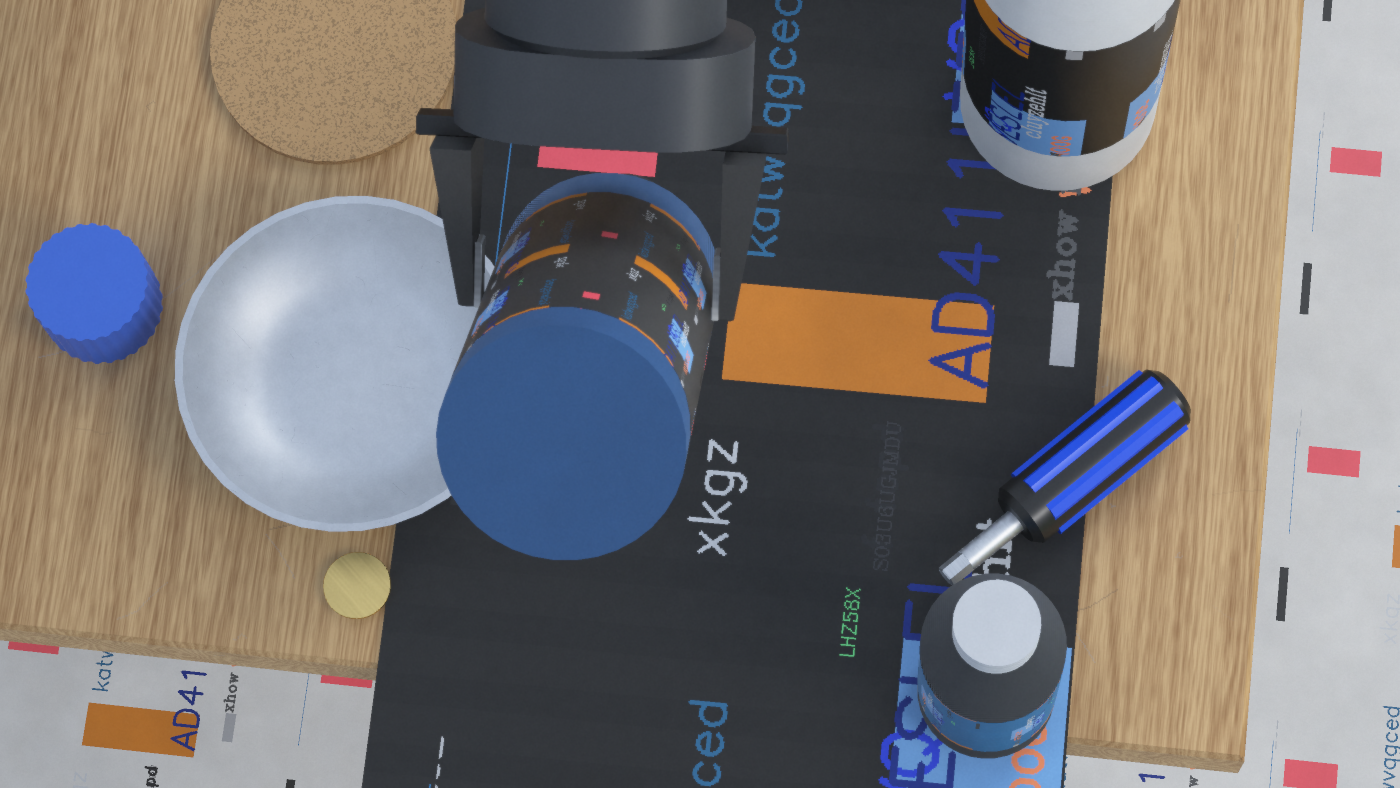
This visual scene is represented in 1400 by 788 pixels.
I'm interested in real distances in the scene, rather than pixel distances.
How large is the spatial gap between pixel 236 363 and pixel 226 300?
0.02m

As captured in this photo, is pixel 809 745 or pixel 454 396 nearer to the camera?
pixel 454 396

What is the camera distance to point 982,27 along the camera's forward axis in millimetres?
1306

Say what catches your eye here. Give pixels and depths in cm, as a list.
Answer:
- cap [94, 293]: 139.2 cm
- screwdriver [1081, 466]: 136.1 cm

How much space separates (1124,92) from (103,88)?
0.41 metres

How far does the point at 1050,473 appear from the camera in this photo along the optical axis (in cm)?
135.9

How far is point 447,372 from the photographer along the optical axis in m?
1.41

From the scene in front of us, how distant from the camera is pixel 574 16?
1.01 meters

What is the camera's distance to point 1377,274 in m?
2.31

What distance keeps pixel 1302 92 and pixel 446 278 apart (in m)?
1.07

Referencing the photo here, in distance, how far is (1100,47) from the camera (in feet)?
4.17

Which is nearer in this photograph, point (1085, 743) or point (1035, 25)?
point (1035, 25)

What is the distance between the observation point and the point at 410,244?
4.610 feet

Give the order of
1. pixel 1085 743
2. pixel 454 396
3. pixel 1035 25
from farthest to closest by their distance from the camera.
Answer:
pixel 1085 743 → pixel 1035 25 → pixel 454 396

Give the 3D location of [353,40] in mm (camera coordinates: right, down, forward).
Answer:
(-136, -139, 1444)

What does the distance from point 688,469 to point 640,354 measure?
42.7cm

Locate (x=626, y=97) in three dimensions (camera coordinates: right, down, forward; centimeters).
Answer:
(-2.0, -8.2, 102.0)

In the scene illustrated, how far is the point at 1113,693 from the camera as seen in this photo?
53.76 inches
